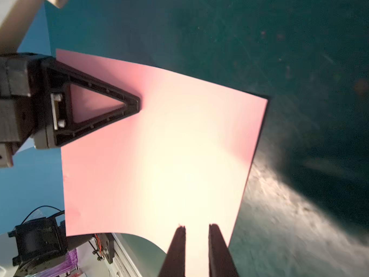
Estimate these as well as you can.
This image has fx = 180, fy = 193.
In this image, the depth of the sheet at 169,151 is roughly 180 mm.
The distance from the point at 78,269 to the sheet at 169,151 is 786 mm.
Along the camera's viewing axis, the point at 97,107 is 166 mm out.
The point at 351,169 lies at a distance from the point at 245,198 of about 63 mm.
